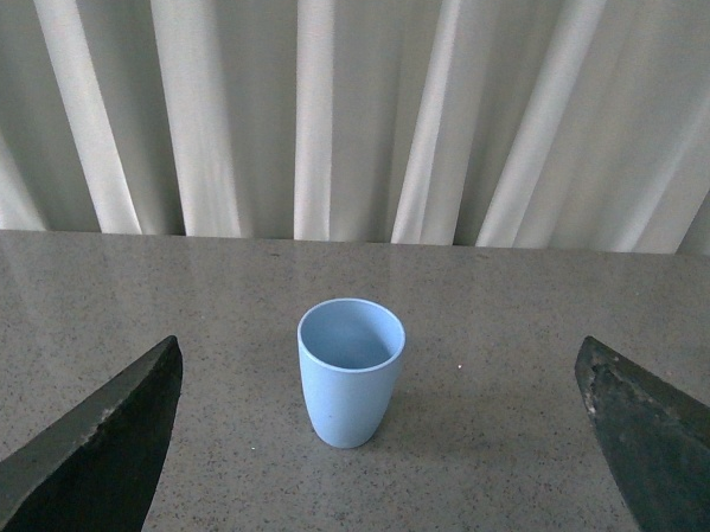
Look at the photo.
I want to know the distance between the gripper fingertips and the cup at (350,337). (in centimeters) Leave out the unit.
29.7
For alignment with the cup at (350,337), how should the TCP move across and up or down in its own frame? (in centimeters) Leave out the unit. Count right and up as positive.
(0.8, -18.8)
